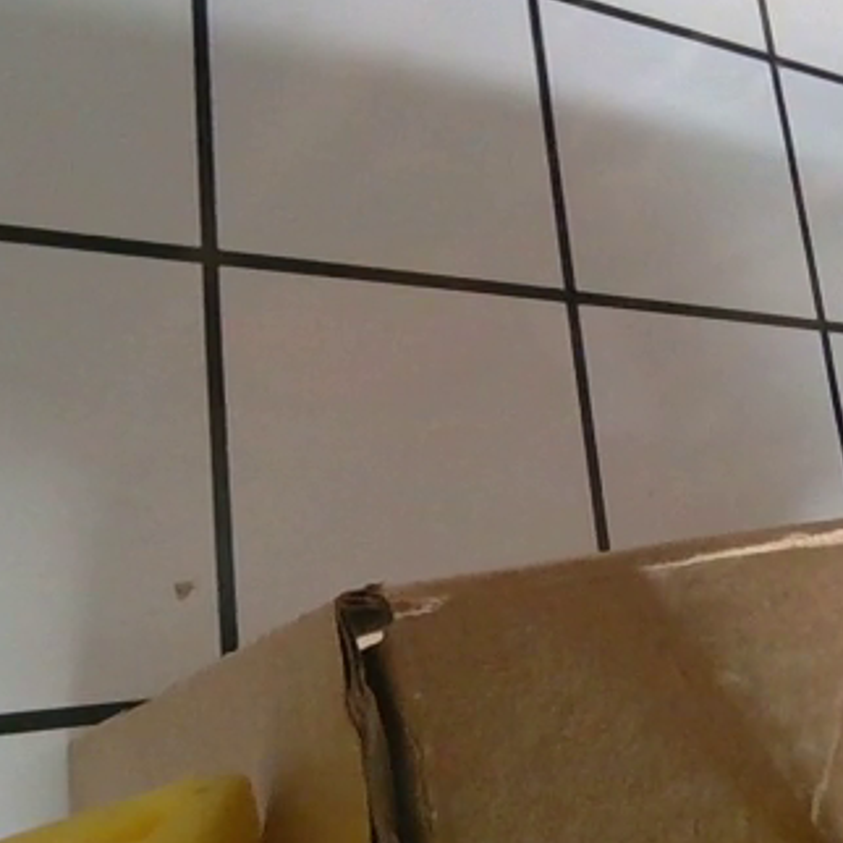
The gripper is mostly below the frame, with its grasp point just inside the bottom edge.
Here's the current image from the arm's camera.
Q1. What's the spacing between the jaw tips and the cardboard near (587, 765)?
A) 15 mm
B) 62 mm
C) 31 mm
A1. A) 15 mm

